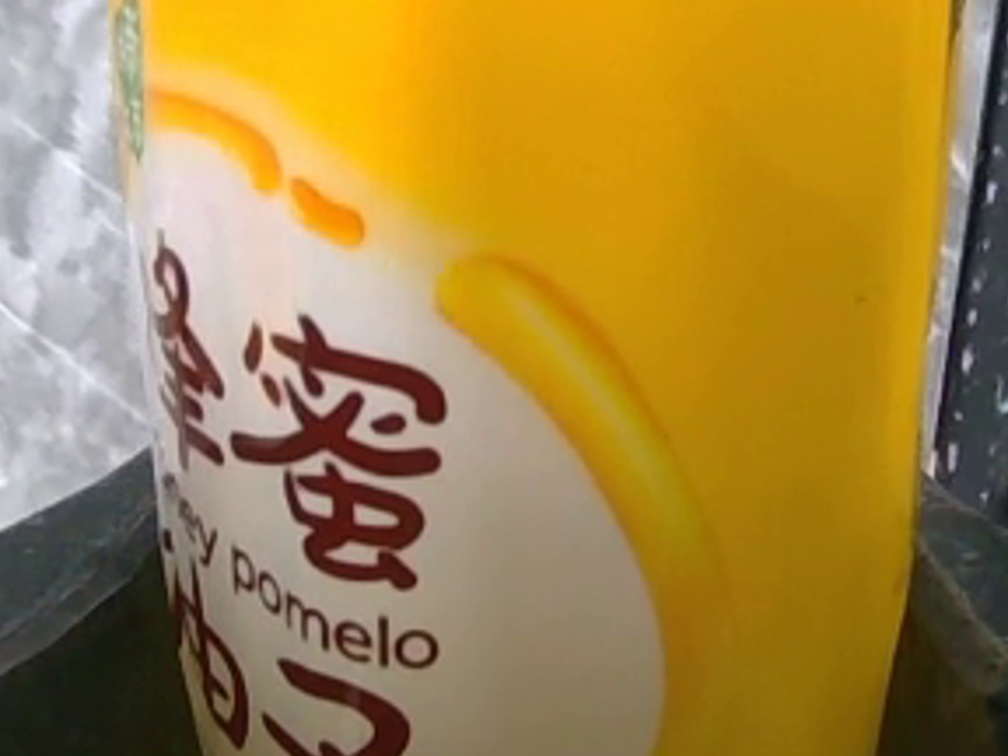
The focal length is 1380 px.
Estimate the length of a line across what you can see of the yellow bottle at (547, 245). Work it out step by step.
Actual span ≈ 4.3 cm
Edge pixels: (138, 245), (932, 245)
Span in pixels = 932 − 138 = 794 px
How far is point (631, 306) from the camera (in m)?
0.066
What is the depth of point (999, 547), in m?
0.099
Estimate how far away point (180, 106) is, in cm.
6.8
